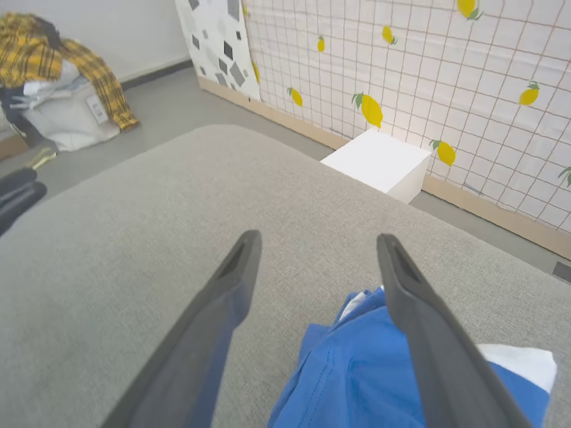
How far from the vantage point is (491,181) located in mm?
722

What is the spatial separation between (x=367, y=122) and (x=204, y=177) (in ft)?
2.125

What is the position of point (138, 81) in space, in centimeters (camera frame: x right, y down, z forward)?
(-89.1, -80.9, 184.6)

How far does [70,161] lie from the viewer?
132.8 centimetres

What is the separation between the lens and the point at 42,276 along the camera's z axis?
371 millimetres

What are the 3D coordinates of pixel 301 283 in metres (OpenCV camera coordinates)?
(0.018, 0.073, 0.306)

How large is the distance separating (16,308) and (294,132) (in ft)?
3.468

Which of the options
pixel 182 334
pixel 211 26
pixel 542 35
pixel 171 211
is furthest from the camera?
pixel 211 26

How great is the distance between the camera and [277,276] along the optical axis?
315mm

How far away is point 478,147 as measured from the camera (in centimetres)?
70.1

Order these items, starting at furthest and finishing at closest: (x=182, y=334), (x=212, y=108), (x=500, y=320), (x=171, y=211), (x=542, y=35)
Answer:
(x=212, y=108), (x=542, y=35), (x=171, y=211), (x=500, y=320), (x=182, y=334)

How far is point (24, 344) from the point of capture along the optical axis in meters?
0.312

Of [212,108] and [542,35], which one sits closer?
[542,35]

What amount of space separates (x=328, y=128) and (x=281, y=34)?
351 millimetres

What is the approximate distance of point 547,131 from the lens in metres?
0.570

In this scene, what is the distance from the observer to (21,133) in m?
1.409

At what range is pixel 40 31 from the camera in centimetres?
113.6

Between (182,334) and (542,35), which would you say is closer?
(182,334)

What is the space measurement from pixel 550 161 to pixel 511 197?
0.132 metres

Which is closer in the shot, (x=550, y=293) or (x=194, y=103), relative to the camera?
(x=550, y=293)

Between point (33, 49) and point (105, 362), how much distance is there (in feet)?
4.402

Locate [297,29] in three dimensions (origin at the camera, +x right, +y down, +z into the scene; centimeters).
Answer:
(4.0, -59.1, 93.1)

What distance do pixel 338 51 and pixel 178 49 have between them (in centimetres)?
146.2
